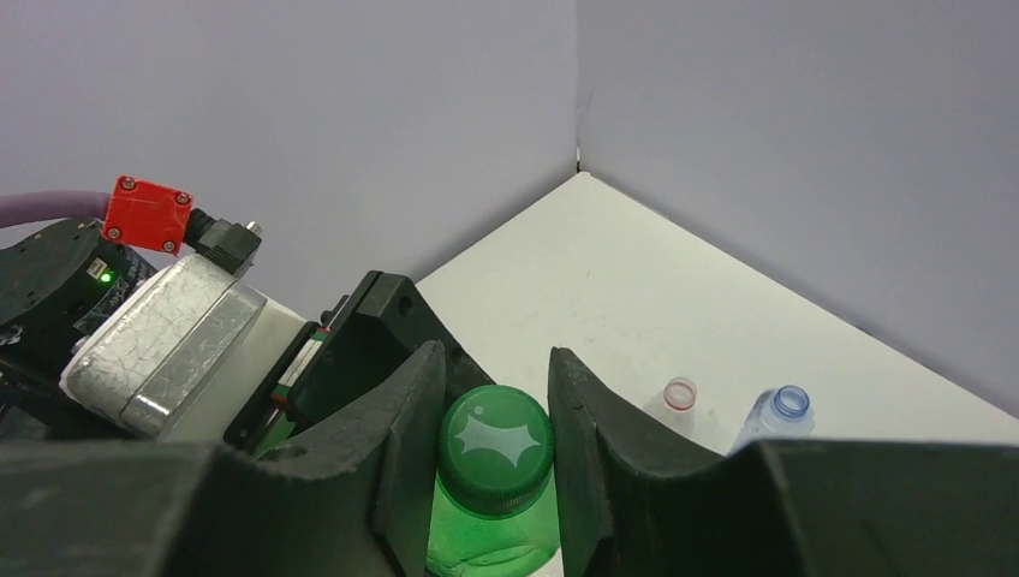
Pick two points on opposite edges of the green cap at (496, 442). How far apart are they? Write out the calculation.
Physical size ~ 3.2 cm
Edge pixels: (496, 385), (496, 516)
Size in the image = 516 - 385 = 131 px
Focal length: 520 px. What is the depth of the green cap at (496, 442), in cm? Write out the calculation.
Distance = focal length * physical size / size in the image = 520 * 3.2 / 131 = 12.7 cm
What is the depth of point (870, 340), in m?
0.73
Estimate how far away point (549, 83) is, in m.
0.85
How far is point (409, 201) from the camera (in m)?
0.79
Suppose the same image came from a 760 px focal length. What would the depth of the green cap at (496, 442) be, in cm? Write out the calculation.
Distance = focal length * physical size / size in the image = 760 * 3.2 / 131 = 18.6 cm
